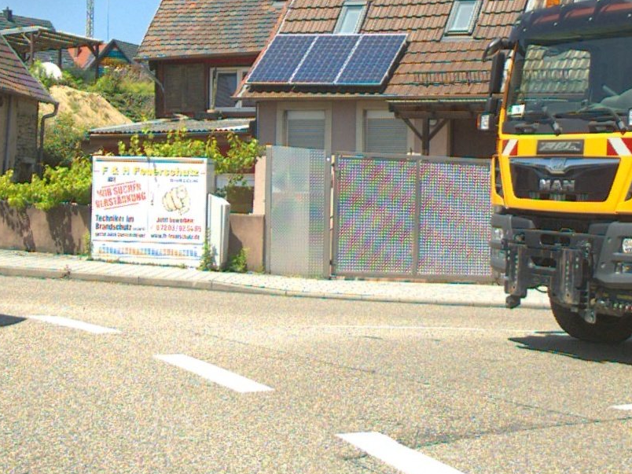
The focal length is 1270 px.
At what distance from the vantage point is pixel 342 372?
9366mm

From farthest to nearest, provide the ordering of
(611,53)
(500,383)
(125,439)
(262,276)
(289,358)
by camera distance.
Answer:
(262,276), (611,53), (289,358), (500,383), (125,439)

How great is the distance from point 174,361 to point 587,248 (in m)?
3.57

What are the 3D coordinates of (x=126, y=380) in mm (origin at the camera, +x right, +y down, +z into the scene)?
(-1310, 941, 8774)

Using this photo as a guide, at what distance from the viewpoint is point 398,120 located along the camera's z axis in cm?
2479

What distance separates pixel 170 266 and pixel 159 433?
12078mm

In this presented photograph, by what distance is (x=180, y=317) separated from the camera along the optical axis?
12956 millimetres

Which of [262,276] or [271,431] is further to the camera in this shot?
[262,276]

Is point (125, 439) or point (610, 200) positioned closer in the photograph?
point (125, 439)

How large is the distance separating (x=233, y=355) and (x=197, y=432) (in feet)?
9.43

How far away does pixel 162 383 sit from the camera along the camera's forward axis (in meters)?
8.59

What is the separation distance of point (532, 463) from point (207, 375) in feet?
10.1

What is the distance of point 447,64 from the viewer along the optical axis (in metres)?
24.5

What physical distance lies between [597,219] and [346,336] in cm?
243

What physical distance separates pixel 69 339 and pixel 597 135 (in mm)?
4696

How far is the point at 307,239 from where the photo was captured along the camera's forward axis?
64.0ft

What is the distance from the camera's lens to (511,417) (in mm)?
7807

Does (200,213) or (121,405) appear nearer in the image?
(121,405)

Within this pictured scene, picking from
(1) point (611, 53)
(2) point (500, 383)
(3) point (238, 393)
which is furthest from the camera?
(1) point (611, 53)

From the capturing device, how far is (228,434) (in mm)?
7021

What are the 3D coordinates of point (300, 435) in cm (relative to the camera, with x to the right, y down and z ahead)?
(-9, 105, 709)

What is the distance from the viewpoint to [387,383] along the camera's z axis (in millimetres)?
8943

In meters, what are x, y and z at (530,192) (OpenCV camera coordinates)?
(1.91, -0.38, 11.46)
